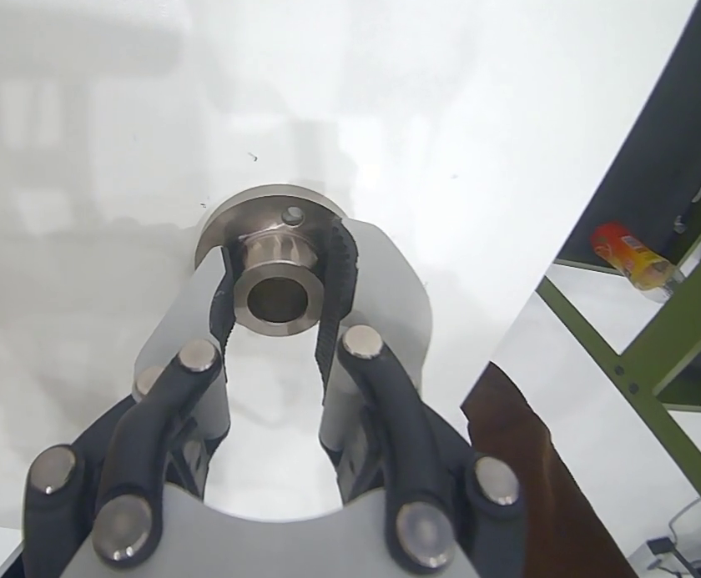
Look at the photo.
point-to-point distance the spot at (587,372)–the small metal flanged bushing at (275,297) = 1321 millimeters
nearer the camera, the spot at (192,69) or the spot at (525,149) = the spot at (192,69)
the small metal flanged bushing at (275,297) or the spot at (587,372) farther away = the spot at (587,372)
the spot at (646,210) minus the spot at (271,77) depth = 662 millimeters
